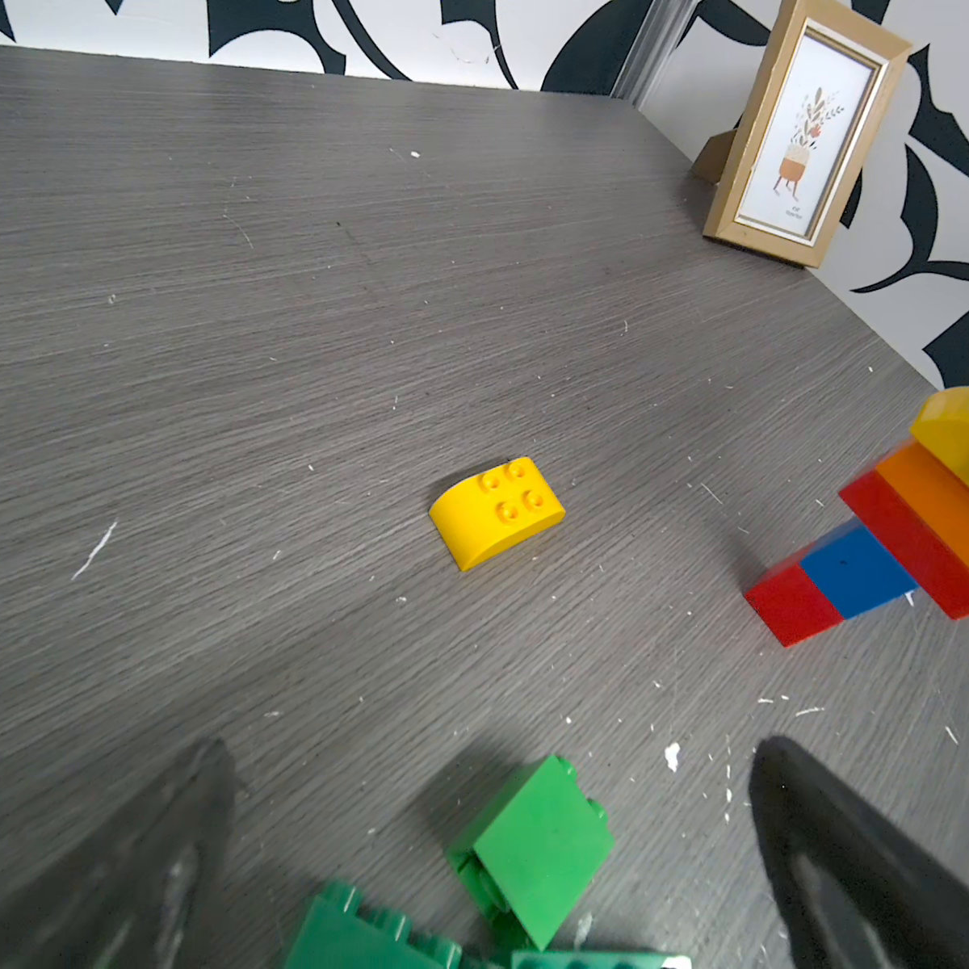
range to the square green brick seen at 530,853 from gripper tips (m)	0.09
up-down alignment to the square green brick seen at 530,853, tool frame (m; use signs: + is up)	-0.08
